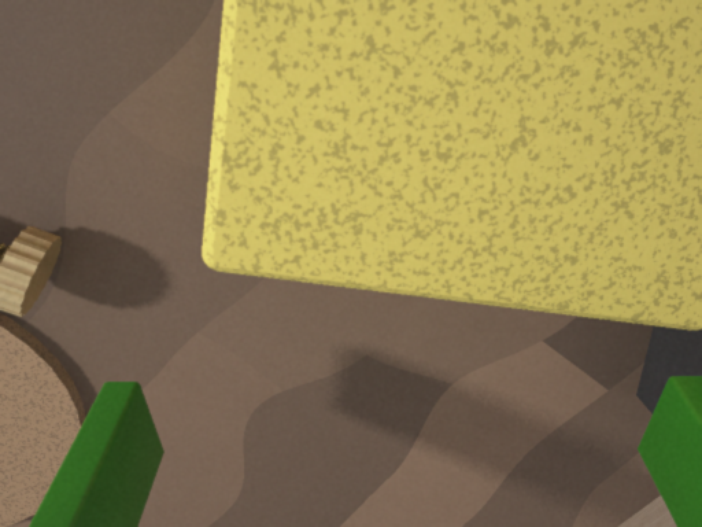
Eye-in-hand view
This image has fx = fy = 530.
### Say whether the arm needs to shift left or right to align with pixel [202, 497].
Left, as far as I can tell.

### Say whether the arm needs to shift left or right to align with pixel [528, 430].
Right, as far as I can tell.

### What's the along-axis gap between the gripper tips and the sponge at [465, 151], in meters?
It's 0.009 m.

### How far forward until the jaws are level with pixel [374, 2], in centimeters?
I'd say 1.0 cm.

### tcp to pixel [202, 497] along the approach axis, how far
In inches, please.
About 1.0 in.

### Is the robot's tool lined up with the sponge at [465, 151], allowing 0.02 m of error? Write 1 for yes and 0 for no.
0

